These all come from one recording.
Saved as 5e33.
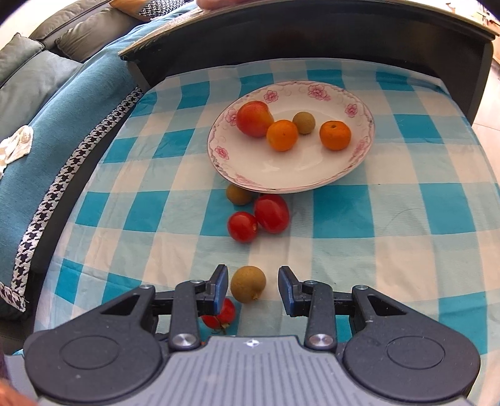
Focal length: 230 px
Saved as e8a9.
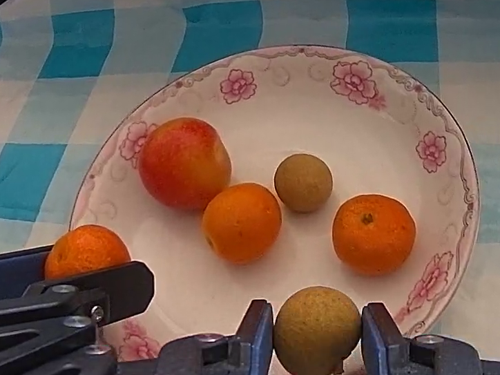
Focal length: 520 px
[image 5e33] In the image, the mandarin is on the right.
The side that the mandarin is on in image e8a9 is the right.
